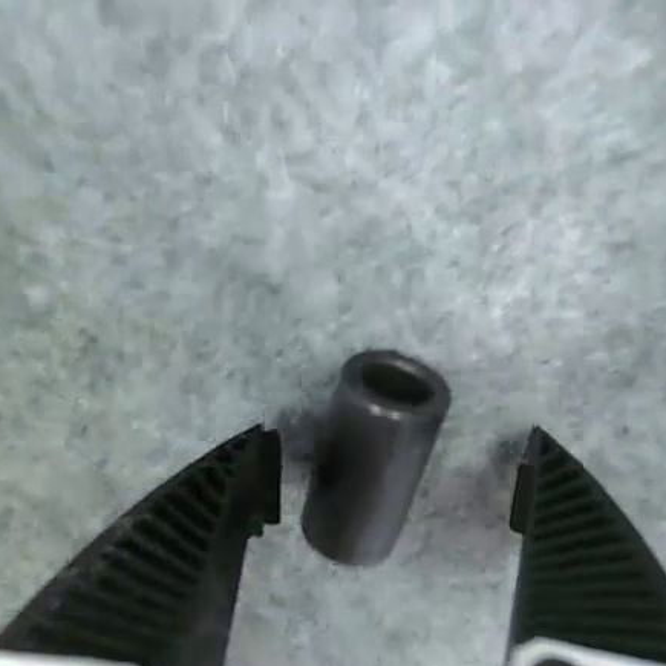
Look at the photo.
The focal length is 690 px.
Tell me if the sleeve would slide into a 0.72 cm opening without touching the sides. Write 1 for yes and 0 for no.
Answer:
0
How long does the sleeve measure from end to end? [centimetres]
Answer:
3.5 cm.
